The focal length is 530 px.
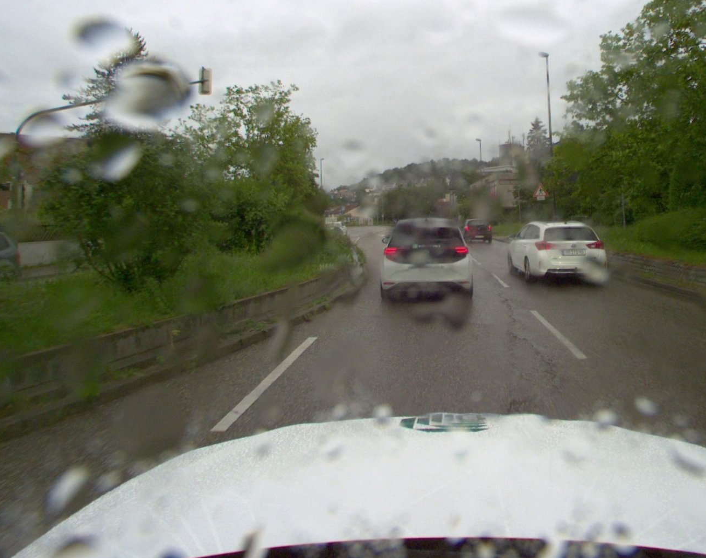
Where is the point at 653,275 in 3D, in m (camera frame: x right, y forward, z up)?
(7.03, 11.53, 0.04)

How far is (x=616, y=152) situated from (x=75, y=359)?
22.1m

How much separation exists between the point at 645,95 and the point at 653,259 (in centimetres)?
1145

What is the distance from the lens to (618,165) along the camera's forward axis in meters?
18.4

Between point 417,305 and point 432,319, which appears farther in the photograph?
point 417,305

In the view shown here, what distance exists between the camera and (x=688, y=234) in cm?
1287

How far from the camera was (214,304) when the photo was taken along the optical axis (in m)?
6.96

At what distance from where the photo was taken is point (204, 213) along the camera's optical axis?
25.6ft

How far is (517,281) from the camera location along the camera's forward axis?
12474mm

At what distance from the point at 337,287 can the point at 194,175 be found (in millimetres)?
4396

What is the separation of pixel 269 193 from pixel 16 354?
8.62 m

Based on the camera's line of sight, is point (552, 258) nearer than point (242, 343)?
No

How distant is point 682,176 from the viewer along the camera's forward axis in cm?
1529

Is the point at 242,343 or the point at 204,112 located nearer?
the point at 242,343

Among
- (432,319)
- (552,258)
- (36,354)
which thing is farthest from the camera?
(552,258)

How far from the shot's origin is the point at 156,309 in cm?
634

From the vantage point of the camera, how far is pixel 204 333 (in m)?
6.94

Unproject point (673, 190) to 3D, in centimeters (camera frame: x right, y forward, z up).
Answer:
(1051, 1580, 280)

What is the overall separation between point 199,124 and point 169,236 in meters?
58.3

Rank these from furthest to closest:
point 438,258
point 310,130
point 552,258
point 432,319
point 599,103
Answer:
point 310,130, point 599,103, point 552,258, point 438,258, point 432,319

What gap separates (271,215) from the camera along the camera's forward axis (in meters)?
12.8

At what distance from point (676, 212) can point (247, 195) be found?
1221 centimetres

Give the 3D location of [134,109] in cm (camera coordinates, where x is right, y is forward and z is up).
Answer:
(-1828, 4731, 1443)
